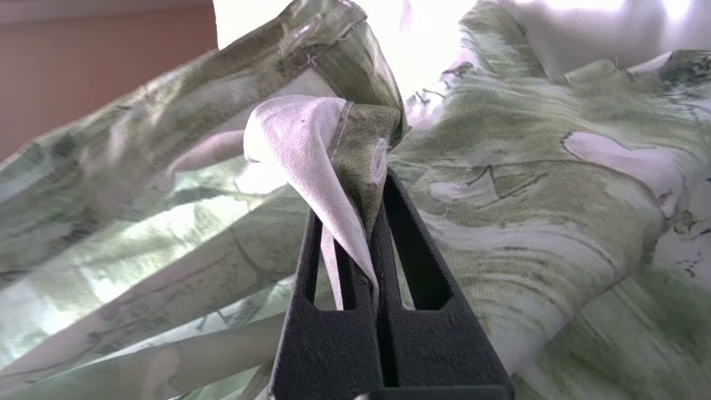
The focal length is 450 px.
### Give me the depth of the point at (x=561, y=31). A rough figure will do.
Approximately 27 centimeters

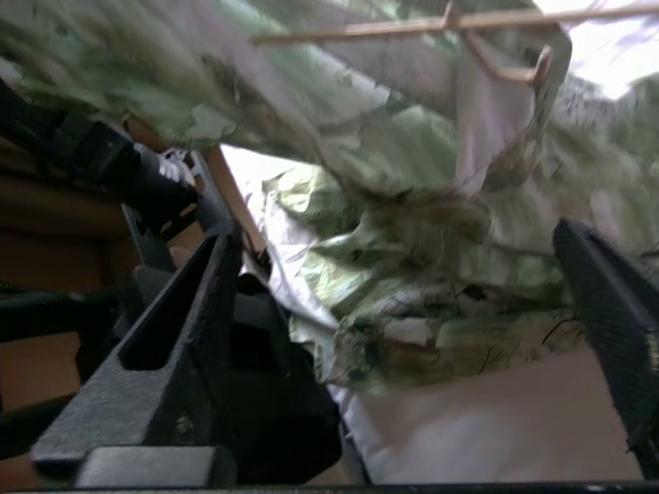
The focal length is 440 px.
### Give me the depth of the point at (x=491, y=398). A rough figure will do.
Approximately 40 centimeters

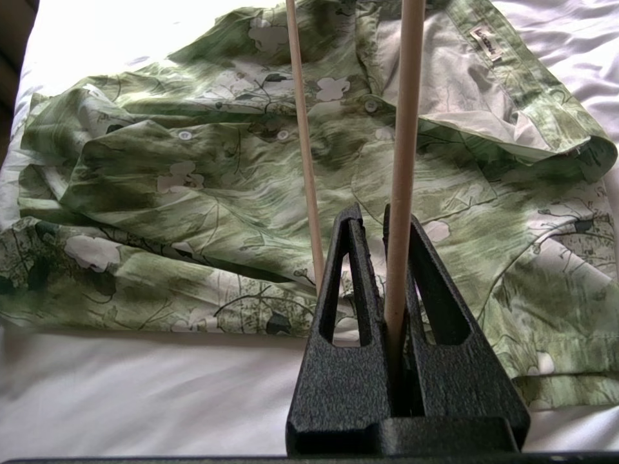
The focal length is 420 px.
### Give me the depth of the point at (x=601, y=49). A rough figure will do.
Approximately 43 centimeters

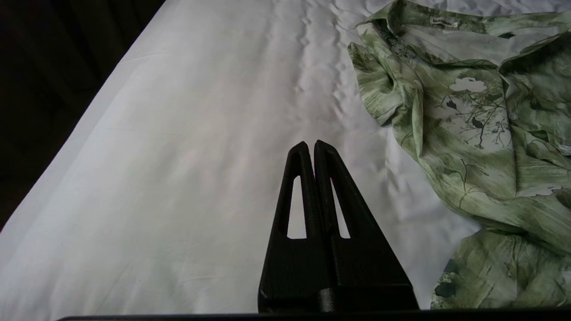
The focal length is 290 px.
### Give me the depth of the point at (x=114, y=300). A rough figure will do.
Approximately 25 centimeters

